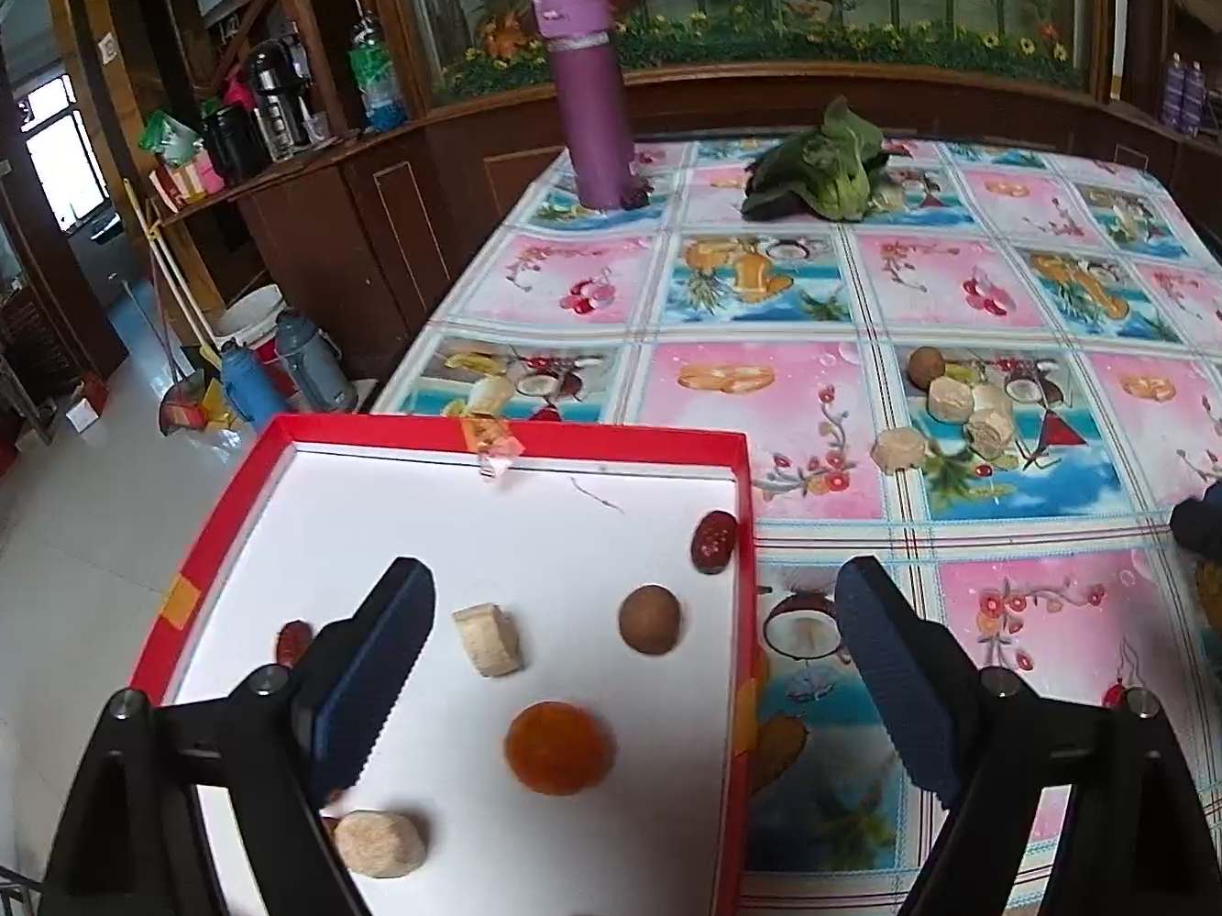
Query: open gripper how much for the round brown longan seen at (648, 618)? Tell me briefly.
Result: Somewhere near 2.4 cm.
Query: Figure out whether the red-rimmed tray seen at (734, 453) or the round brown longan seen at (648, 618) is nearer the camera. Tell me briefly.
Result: The round brown longan is the nearer one.
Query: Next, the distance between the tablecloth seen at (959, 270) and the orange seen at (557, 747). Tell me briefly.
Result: Straight line: 40.1 cm.
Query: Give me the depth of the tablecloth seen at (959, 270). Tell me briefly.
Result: It's 36.2 cm away.
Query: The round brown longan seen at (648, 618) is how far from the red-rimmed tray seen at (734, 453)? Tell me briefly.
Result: Looks like 8.7 cm.
